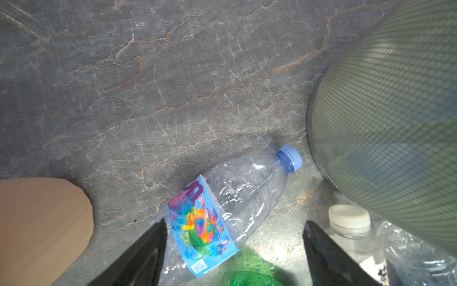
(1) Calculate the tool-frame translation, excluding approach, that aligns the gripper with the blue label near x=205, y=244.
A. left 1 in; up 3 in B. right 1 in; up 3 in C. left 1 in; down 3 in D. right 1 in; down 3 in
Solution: C.
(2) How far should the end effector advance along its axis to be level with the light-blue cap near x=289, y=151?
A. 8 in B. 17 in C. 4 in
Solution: C.
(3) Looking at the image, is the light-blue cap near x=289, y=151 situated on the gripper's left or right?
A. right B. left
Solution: A.
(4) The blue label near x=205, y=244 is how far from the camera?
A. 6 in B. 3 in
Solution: A.
